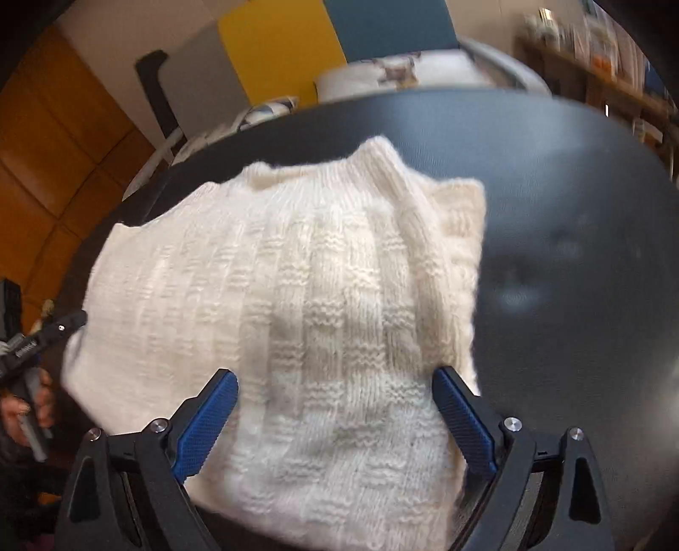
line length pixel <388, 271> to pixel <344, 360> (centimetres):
4
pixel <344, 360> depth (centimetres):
10
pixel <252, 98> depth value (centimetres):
72
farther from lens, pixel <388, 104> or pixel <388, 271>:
pixel <388, 104>
